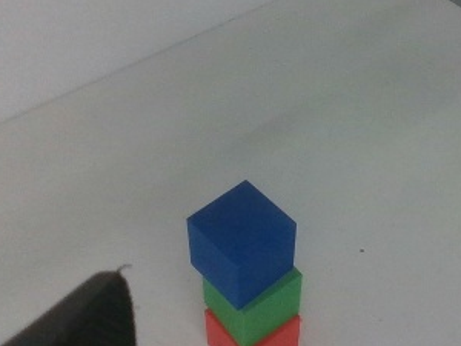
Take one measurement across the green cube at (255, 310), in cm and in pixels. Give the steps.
Real size ≈ 5.9 cm
Endpoints: (215, 315), (299, 306)
Size in the image = √((299 − 215)² + (315 − 306)²) = 84 px
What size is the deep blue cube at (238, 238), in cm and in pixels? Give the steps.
Real size ≈ 6.9 cm
Endpoints: (206, 207), (279, 279)
Size in the image = √((279 − 206)² + (279 − 207)²) = 103 px
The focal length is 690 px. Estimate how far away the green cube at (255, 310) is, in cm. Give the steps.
Depth = focal length × real size ÷ size in the image = 690 × 5.9 ÷ 84 = 48.5 cm
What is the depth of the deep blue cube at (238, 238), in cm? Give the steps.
Depth = focal length × real size ÷ size in the image = 690 × 6.9 ÷ 103 = 46.2 cm
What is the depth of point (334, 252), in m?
0.620
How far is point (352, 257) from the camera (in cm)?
61.8
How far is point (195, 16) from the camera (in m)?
0.811
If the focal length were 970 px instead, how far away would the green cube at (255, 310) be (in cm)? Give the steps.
Depth = focal length × real size ÷ size in the image = 970 × 5.9 ÷ 84 = 68.1 cm
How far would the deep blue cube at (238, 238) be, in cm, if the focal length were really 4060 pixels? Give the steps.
Depth = focal length × real size ÷ size in the image = 4060 × 6.9 ÷ 103 = 272.0 cm
